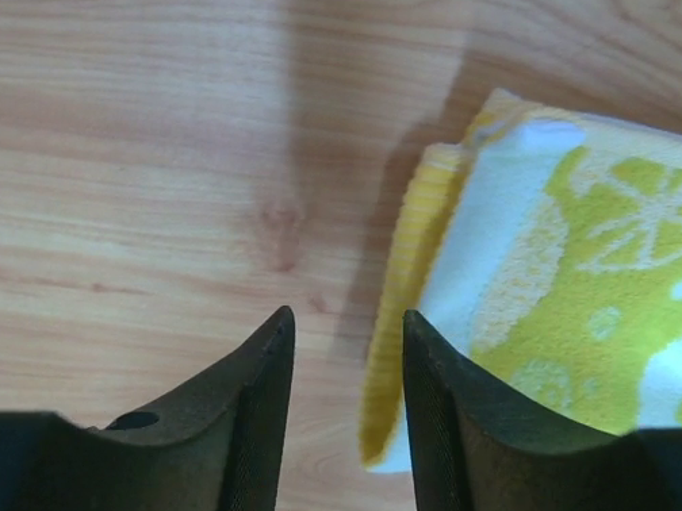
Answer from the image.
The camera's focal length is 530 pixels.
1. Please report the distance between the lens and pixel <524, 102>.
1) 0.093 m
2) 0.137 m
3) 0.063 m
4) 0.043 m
2)
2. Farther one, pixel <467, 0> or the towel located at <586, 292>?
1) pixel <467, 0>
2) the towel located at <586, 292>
2)
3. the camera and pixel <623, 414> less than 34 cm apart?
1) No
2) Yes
2)
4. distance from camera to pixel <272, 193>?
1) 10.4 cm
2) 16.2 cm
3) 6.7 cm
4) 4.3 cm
2)
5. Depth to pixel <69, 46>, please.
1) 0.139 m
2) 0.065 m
1)
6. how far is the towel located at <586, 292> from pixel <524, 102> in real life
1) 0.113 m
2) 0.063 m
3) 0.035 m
2)
